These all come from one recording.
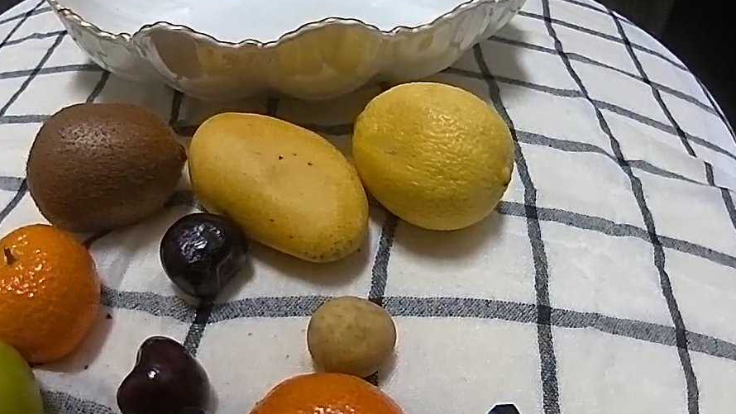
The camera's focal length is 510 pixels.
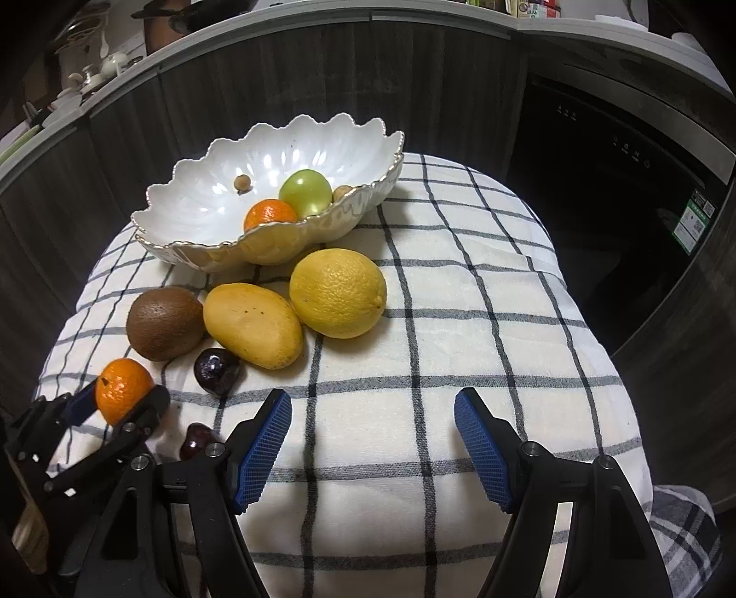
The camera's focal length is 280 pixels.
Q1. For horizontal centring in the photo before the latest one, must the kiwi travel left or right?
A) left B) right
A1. B

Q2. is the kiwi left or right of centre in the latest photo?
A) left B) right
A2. A

